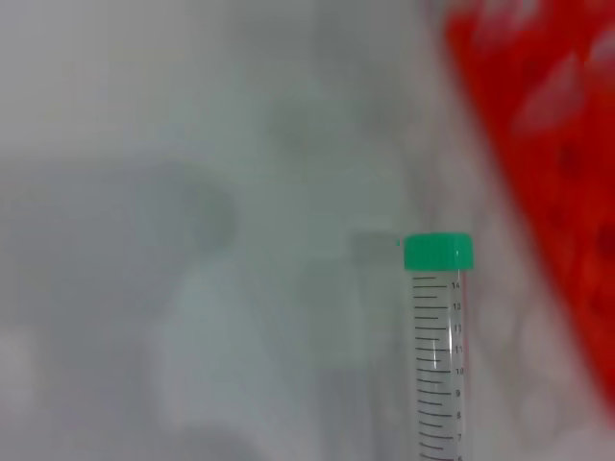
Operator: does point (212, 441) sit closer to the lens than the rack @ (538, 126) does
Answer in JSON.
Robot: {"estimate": true}
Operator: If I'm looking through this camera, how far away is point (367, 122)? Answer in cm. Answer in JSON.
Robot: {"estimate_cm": 20.0}
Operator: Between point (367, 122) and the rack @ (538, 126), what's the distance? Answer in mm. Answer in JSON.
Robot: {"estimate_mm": 59}
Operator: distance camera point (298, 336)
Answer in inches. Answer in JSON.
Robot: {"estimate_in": 7.0}
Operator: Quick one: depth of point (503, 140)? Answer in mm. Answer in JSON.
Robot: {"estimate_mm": 211}
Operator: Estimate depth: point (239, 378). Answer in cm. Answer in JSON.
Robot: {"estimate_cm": 17.1}
